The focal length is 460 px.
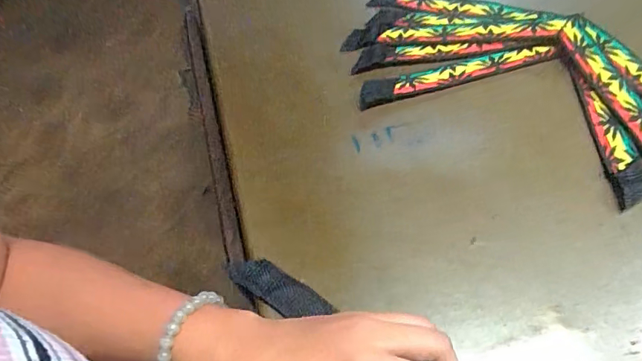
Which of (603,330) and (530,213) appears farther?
(530,213)

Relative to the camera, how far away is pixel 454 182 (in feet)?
1.11

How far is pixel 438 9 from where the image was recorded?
456mm

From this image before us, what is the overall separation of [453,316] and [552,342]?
0.06 metres

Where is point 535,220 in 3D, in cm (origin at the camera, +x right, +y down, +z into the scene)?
(15.4, 2.9, 31.7)

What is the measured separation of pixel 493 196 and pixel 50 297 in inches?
11.92

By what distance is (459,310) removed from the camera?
0.29 meters

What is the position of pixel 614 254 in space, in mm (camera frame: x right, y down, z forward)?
(202, 50, 300)

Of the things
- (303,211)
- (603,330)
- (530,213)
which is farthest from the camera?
(303,211)

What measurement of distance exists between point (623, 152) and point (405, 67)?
7.60 inches

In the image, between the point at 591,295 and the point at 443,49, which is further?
the point at 443,49

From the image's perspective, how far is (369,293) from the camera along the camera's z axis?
1.017 feet

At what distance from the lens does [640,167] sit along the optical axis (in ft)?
1.07

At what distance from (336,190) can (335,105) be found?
0.08 meters

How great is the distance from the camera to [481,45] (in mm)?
418

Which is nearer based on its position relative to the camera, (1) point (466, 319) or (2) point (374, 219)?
(1) point (466, 319)

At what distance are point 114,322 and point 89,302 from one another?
2.5 cm

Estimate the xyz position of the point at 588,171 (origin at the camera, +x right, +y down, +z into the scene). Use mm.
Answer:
(202, -7, 331)

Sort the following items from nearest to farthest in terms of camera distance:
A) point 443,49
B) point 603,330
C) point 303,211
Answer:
point 603,330
point 303,211
point 443,49

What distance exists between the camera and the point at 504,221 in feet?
1.04

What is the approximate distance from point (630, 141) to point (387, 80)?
203mm

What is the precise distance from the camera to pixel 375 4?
0.49m

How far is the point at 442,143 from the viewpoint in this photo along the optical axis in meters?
0.36
